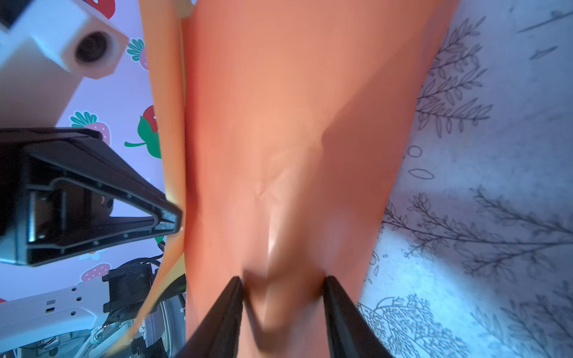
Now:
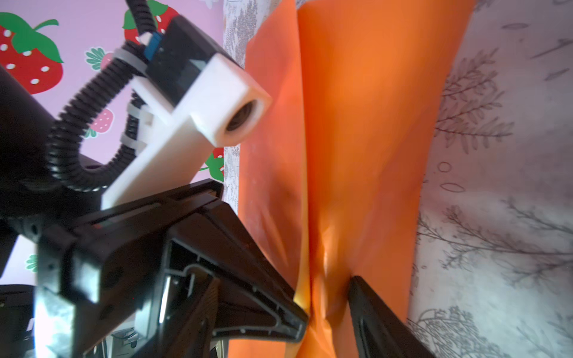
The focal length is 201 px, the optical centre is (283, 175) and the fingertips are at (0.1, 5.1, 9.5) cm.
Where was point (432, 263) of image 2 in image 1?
[394, 252]
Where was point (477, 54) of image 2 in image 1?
[462, 23]
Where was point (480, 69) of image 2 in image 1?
[463, 41]
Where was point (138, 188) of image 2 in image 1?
out of view
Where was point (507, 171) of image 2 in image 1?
[479, 158]
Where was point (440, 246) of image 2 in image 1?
[404, 235]
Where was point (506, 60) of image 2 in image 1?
[492, 32]
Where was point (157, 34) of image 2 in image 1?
out of view
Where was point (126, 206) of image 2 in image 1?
out of view
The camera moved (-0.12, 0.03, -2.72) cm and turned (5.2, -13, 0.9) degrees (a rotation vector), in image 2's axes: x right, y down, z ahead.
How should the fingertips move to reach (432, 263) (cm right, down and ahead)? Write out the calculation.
In image 1: (394, 252)
Lens distortion: small
Without the rotation = (394, 252) rotated by (-5.2, 13, -0.9) degrees = (473, 288)
Shift in x = 473 - 432 = 41 px
Pixels from centre = 473 - 283 = 190 px
Depth = (focal length · move right - pixels from centre · move ahead) / shift = (201 · (-0.12) - 190 · (-2.72)) / 41 = (-24.12 - (-516.8)) / 41 = 492.68 / 41 = 12.0 cm
Right of the camera ≈ 9.0 cm
Down from the camera ≈ 4.9 cm
Offset = (right, down, depth) - fingertips = (9.0, 4.9, 12.0) - (0.1, 5.1, 9.5) = (8.9, -0.2, 2.5) cm
Between the fingers? no
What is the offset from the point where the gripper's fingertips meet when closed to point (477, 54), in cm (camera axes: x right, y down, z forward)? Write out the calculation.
In image 1: (462, 23)
Lens distortion: small
Without the rotation = (462, 23) rotated by (-5.2, 13, -0.9) degrees = (544, 10)
Shift in x = 544 - 477 = 67 px
Pixels from centre = 544 - 283 = 261 px
Depth = (focal length · move right - pixels from centre · move ahead) / shift = (201 · (-0.12) - 261 · (-2.72)) / 67 = (-24.12 - (-709.92)) / 67 = 685.8 / 67 = 10.2 cm
Right of the camera ≈ 9.9 cm
Down from the camera ≈ -5.7 cm
Offset = (right, down, depth) - fingertips = (9.9, -5.7, 10.2) - (0.1, 5.1, 9.5) = (9.8, -10.8, 0.7) cm
Between the fingers? no
